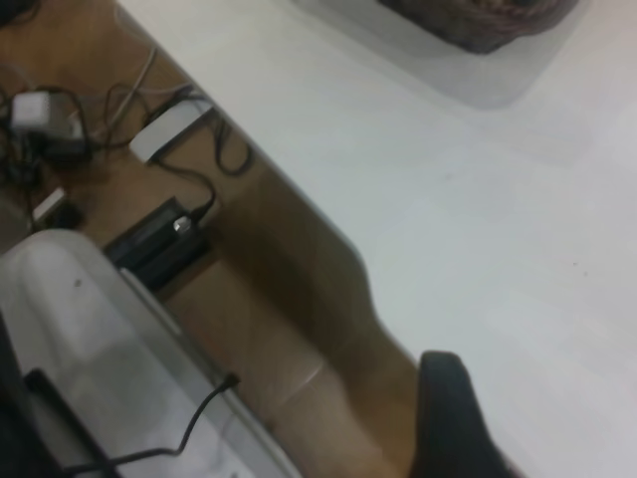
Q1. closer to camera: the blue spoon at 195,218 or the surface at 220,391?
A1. No blue spoon in view, so I can't say.

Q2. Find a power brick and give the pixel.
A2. 155,239

